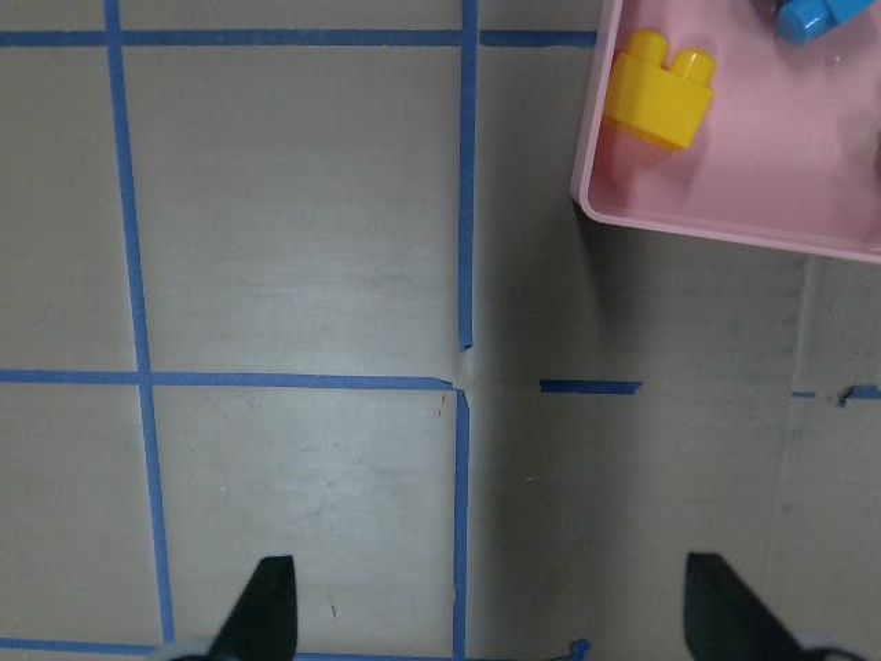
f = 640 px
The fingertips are 310 millimeters off the table.
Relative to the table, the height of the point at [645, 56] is 17 millimeters.
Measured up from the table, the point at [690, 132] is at 24 millimeters.
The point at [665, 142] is 20 millimeters above the table.
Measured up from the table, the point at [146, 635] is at 0 millimeters.
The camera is 454 millimeters above the table.
